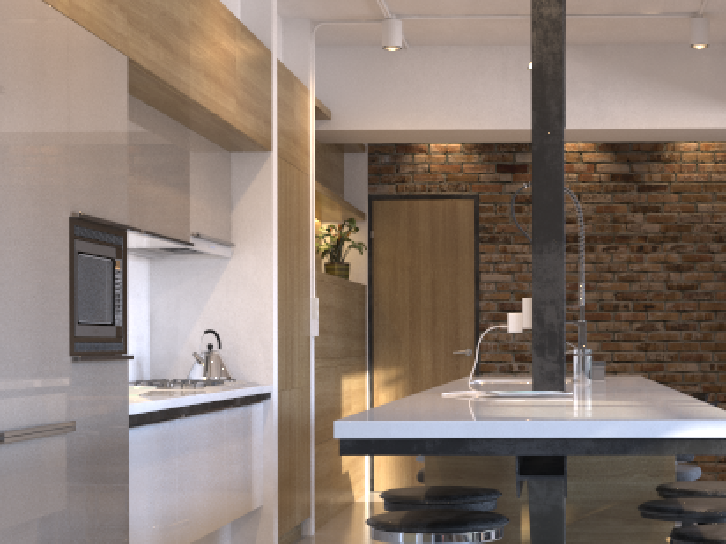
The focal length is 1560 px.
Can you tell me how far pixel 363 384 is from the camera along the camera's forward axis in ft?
36.1

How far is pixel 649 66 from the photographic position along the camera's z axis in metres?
9.36

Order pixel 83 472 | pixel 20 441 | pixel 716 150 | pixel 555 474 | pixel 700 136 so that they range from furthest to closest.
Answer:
pixel 716 150, pixel 700 136, pixel 83 472, pixel 20 441, pixel 555 474

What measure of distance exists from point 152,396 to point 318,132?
13.5 feet

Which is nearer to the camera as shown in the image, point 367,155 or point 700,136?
point 700,136

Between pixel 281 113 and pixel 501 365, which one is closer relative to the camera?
pixel 281 113

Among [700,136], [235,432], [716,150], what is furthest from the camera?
[716,150]

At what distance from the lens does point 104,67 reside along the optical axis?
493 centimetres

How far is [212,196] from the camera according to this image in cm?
727

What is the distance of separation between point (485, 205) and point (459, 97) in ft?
5.98

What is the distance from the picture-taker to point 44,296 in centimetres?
435

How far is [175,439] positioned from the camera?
19.5ft

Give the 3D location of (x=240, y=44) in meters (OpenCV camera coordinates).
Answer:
(-0.52, -0.99, 6.95)

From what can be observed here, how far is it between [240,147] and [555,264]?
9.90 ft

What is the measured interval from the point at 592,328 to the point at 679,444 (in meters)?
8.10

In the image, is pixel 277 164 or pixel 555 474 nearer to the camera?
pixel 555 474

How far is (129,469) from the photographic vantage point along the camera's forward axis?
5.31 m

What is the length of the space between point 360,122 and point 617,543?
5072 mm

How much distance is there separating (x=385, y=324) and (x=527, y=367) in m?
1.07

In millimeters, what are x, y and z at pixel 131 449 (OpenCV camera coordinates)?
(-772, 600, 5341)

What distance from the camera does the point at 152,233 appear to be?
6.14 meters

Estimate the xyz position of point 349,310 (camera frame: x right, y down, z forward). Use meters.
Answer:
(-0.08, 0.26, 10.32)

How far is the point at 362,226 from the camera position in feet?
36.7
